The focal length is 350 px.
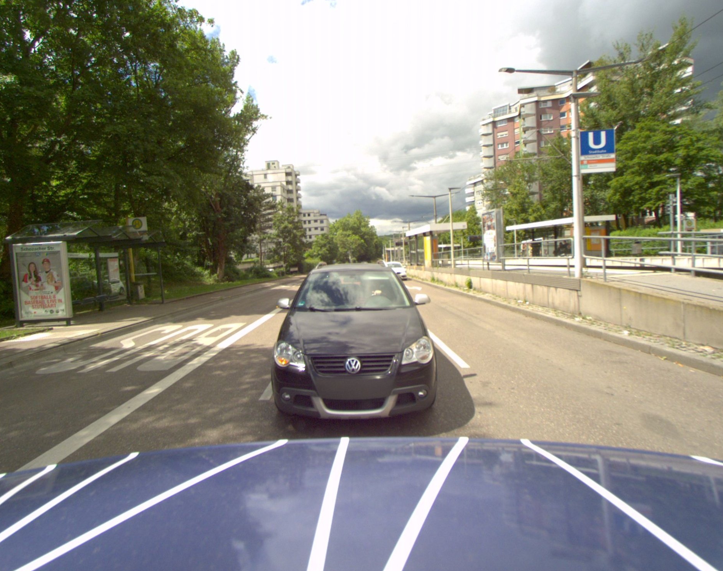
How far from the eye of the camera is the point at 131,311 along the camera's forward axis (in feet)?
41.3

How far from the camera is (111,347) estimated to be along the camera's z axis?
7466 millimetres

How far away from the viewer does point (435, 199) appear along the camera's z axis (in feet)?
149

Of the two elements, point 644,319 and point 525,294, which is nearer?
point 644,319

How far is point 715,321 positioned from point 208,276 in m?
27.9

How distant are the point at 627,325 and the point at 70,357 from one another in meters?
10.4

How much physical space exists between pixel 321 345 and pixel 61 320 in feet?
30.0

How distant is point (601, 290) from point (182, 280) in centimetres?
2470

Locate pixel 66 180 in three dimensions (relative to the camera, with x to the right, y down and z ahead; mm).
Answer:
(-12771, -4525, 14329)

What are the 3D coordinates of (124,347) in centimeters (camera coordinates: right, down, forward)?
(-509, 132, 737)

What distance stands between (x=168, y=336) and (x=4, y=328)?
6426 millimetres

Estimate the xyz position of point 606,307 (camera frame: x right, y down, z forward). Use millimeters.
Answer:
(4644, 392, 6976)

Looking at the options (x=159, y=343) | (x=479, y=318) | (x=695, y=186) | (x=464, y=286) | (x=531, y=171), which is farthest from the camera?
(x=531, y=171)

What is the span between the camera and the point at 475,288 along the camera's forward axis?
1437cm

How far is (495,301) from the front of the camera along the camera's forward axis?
11.7 m

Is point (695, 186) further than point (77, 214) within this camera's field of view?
Yes

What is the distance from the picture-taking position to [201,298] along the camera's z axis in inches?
638

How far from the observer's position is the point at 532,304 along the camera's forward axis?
991cm

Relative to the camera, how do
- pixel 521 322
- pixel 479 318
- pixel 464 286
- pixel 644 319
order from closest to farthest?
pixel 644 319
pixel 521 322
pixel 479 318
pixel 464 286

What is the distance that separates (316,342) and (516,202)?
56895mm

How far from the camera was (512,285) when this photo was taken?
435 inches

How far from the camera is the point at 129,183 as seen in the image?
39.3 feet

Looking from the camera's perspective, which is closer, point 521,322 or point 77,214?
point 521,322
